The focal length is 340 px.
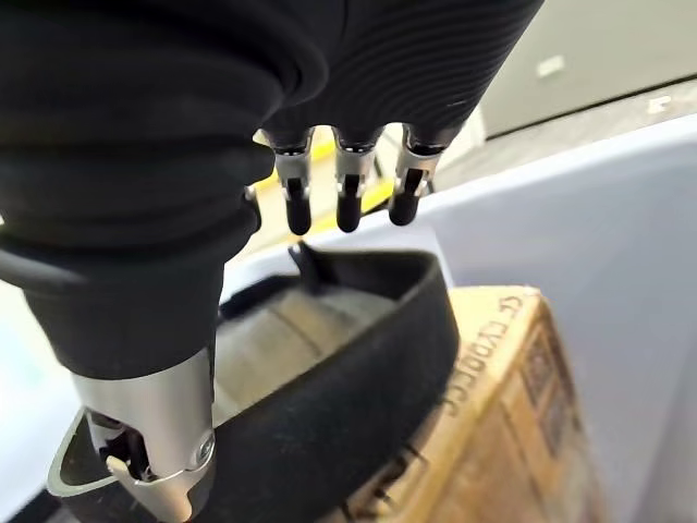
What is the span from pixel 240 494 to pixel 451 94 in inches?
4.86

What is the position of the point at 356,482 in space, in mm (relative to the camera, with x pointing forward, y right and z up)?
(130, 9, -76)

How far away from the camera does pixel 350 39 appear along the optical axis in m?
0.065

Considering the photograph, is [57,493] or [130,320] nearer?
[130,320]

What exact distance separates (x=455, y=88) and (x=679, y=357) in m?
0.242

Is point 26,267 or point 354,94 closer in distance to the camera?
point 26,267

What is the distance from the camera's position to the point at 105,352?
63 millimetres

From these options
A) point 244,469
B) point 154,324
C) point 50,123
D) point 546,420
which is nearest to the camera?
point 50,123

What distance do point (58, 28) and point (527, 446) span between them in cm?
22.5

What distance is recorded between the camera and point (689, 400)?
0.216 metres

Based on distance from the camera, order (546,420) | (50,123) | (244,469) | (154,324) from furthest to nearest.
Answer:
(546,420) > (244,469) > (154,324) > (50,123)

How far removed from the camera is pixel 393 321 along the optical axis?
134mm

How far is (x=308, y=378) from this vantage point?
11.3cm

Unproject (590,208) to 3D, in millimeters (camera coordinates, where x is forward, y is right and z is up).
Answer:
(196, 147, 40)

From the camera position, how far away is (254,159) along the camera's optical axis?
0.062m

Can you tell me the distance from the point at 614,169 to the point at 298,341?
19.8 cm

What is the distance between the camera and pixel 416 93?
0.085 metres

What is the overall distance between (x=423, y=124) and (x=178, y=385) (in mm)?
93

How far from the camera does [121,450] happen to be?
0.076 meters

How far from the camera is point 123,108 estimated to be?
4.4 centimetres

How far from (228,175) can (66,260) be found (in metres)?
0.028

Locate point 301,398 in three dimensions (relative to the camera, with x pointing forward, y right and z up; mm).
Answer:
(110, -10, -38)

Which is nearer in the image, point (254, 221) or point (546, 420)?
point (254, 221)
